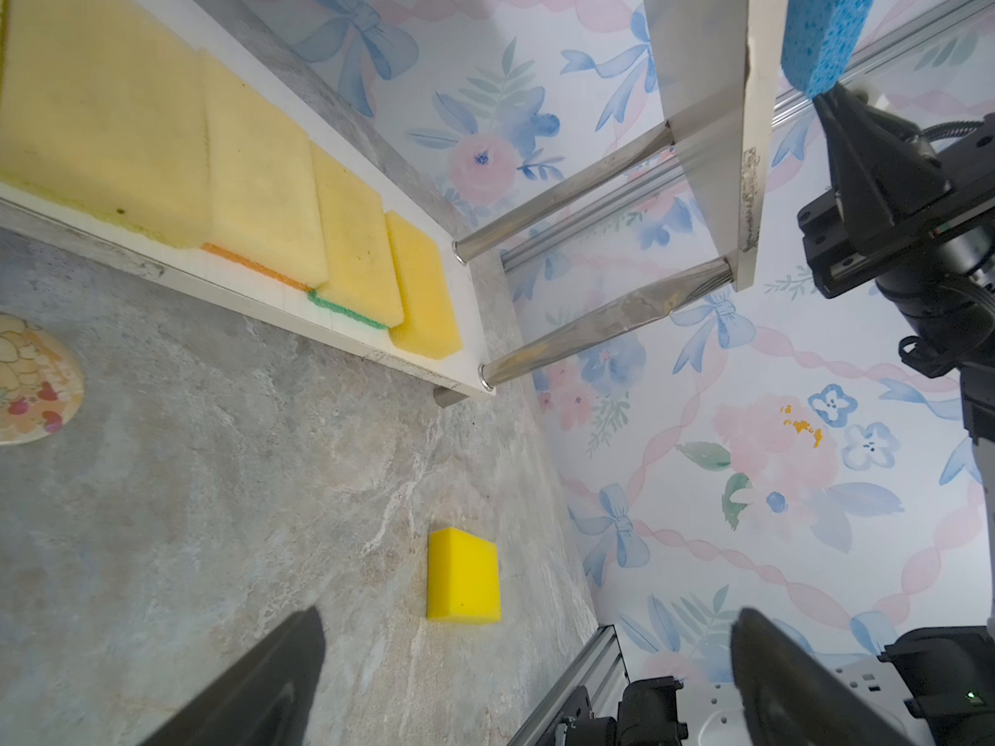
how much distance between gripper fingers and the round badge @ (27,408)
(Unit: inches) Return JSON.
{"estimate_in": 9.7}
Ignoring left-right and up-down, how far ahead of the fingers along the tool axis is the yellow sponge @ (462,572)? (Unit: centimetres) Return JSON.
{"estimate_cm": 22.0}
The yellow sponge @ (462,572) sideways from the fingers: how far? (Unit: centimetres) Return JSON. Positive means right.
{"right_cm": -5.5}
